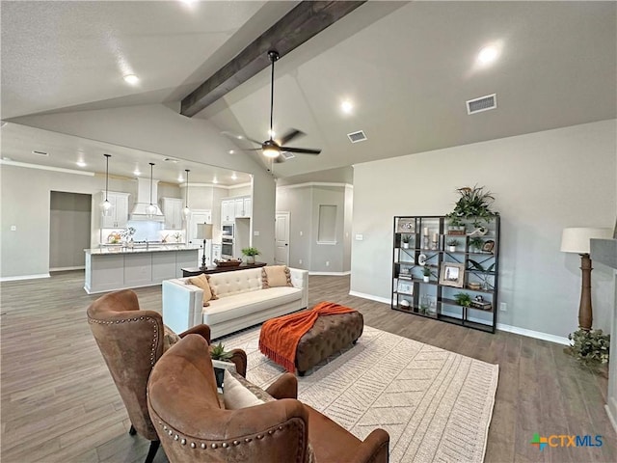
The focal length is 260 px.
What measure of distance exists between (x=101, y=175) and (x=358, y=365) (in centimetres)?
895

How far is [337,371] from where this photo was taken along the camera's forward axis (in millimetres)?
2719

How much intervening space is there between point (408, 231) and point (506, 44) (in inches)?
115

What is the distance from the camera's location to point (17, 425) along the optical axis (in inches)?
75.4

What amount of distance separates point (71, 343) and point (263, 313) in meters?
2.37

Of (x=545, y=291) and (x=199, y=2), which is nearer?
(x=199, y=2)

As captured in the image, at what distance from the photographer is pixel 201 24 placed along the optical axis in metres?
2.64

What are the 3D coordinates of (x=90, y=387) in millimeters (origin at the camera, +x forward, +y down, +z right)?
(2404, 1447, -2029)

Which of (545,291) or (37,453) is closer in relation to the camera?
(37,453)

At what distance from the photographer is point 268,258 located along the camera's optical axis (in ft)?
23.8

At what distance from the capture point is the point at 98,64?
9.18 feet

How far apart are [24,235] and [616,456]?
34.5 feet

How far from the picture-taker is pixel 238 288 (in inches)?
162

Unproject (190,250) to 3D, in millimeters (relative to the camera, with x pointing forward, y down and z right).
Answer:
(6973, 507, -3183)

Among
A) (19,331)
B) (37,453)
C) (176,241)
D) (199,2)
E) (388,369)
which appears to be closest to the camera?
(37,453)

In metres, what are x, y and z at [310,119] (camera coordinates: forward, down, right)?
(4.75, -2.06, 0.04)

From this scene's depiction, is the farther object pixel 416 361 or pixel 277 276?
pixel 277 276

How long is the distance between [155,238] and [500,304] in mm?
9449

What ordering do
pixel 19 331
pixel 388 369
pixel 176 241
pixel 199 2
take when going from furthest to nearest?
pixel 176 241
pixel 19 331
pixel 388 369
pixel 199 2

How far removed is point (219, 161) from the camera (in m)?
6.11

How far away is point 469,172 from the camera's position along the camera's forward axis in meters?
4.37

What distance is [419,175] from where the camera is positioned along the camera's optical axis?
490 cm

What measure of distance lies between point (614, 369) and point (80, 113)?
7.20 m
